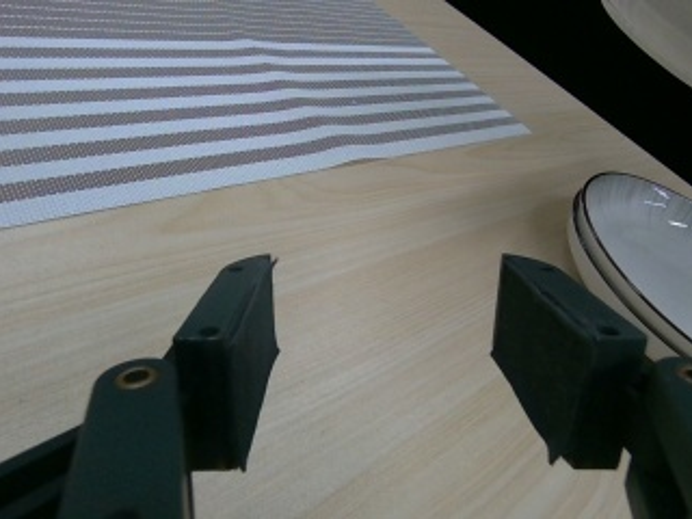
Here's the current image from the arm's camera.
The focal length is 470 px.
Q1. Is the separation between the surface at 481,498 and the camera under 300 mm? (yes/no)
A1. yes

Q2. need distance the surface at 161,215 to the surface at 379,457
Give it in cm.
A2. 14.4 cm

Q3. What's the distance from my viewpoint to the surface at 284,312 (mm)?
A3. 205 mm

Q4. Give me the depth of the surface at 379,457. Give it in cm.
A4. 17.6 cm

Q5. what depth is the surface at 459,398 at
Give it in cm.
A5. 20.6 cm

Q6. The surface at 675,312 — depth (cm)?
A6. 30.0 cm

